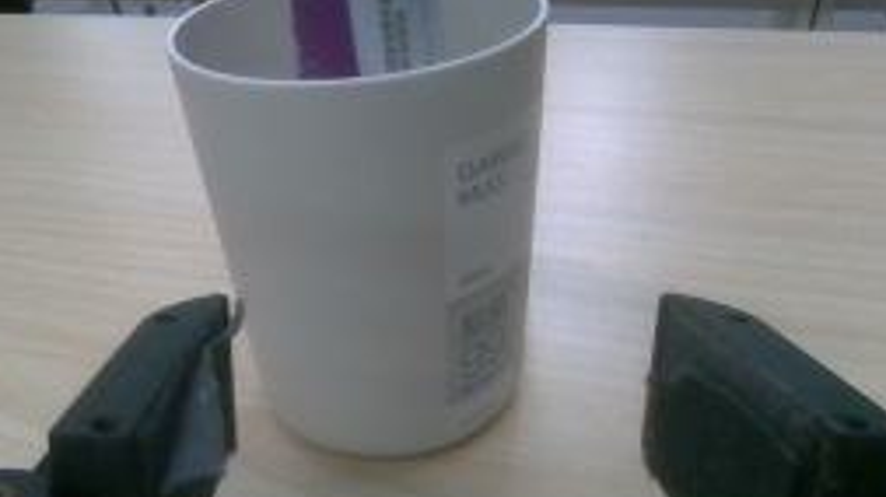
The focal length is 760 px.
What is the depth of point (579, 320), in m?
0.23
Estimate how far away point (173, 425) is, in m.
0.08
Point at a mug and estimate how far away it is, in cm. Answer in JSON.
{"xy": [376, 208], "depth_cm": 13.9}
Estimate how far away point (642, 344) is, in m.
0.21
